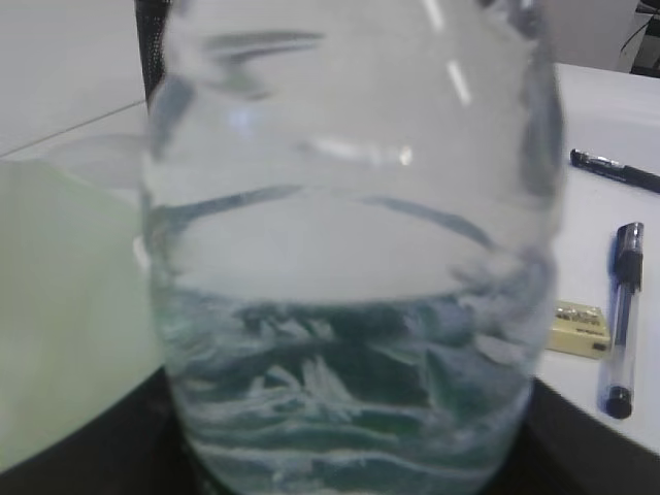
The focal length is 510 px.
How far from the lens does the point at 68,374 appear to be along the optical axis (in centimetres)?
18.8

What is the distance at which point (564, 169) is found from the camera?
0.402m

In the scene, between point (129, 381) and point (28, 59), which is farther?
point (28, 59)

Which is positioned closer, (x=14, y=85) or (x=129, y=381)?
(x=129, y=381)

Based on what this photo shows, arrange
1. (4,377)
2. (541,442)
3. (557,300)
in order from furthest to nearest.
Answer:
(557,300), (4,377), (541,442)

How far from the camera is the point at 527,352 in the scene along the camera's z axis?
0.224 meters

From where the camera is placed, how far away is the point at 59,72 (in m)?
0.506

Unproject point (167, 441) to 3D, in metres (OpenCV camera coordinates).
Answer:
(-0.026, 0.033, 0.081)

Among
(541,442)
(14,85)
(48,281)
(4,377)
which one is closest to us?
(541,442)

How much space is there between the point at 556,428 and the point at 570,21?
5.964 feet

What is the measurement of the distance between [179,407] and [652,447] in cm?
17.9

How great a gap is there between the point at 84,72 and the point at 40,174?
35.2 cm

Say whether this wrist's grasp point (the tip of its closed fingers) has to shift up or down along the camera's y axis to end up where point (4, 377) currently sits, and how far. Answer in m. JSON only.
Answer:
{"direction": "down", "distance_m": 0.021}

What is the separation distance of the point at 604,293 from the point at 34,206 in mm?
274

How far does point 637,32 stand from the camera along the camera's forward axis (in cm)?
289.7

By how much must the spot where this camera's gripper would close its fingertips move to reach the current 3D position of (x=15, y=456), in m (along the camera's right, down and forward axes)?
(-0.101, 0.039, 0.040)

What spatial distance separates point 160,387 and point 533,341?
0.610 feet

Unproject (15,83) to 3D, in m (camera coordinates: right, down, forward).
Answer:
(-0.292, -0.138, 0.475)

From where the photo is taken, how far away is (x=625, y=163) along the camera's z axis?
42.9cm

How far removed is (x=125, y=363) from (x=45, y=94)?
0.364 meters

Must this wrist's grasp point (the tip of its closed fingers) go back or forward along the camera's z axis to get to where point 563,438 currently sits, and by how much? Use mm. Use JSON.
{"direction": "back", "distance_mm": 46}

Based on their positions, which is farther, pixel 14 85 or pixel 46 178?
pixel 14 85

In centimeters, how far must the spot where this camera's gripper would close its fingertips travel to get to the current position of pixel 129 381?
10.3

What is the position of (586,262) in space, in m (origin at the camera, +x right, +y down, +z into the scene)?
(0.146, 0.017, 0.293)

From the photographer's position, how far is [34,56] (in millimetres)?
540

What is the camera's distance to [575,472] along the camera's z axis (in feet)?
0.215

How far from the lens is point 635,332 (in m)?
0.231
